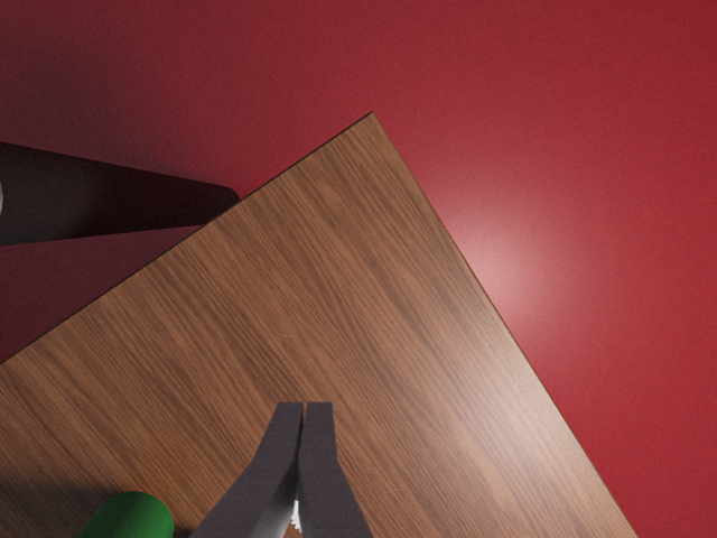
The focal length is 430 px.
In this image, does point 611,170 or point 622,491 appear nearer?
point 611,170

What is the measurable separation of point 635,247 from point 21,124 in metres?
1.562

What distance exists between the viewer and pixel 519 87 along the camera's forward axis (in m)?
1.058

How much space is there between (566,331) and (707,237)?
1.440 ft

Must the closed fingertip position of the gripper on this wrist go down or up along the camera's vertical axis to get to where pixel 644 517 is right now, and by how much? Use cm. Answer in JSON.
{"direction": "down", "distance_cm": 66.8}

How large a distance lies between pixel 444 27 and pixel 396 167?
2.845ft

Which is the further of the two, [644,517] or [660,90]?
[644,517]

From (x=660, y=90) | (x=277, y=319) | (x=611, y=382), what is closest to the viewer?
(x=277, y=319)

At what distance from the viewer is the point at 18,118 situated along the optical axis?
102.5cm

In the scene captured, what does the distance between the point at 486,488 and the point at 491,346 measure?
0.432ft

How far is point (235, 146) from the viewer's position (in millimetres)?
1052

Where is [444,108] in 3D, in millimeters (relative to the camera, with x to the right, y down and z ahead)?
(211, -396, 1058)

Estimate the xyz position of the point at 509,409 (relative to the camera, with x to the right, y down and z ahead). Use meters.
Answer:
(0.132, 0.124, 0.377)

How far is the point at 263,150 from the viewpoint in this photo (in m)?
1.056

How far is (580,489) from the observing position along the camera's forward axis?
15.37 inches

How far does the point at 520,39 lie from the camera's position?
3.419ft

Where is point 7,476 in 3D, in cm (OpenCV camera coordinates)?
(-30.2, 17.9, 36.9)

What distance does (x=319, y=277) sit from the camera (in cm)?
35.5

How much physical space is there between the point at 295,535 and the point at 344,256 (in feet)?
0.841

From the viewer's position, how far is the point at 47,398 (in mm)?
361

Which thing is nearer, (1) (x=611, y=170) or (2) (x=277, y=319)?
(2) (x=277, y=319)

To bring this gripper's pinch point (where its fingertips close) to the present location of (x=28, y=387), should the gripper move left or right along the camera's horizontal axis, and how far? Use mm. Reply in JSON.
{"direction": "left", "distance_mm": 261}

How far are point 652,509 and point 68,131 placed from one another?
1.858 meters

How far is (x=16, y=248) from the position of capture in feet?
3.499

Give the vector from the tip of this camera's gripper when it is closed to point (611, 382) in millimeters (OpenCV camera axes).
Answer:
(706, 266, 1048)

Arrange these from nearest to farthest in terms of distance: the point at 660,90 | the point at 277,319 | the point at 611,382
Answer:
1. the point at 277,319
2. the point at 660,90
3. the point at 611,382

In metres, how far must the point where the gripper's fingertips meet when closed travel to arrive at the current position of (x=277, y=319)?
0.240
